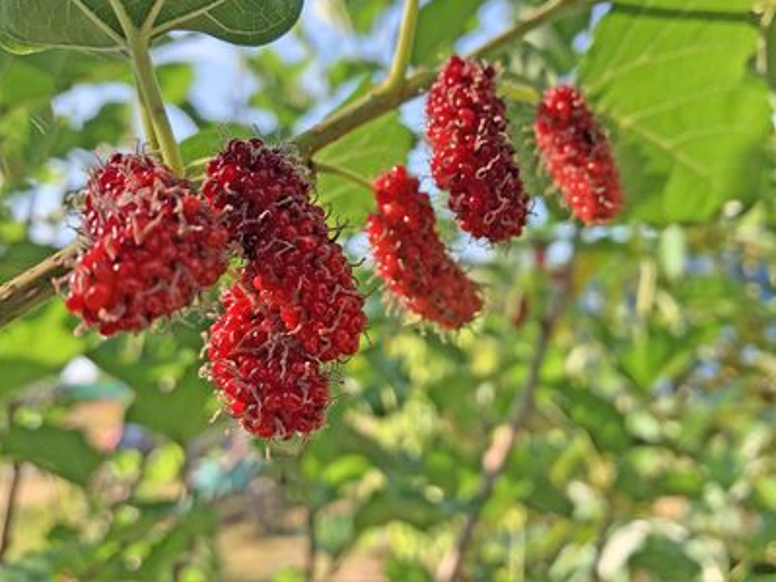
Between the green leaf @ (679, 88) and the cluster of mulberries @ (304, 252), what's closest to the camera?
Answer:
cluster of mulberries
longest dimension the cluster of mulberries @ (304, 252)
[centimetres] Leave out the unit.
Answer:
6.2
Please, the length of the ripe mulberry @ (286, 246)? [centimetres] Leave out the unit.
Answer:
2.7
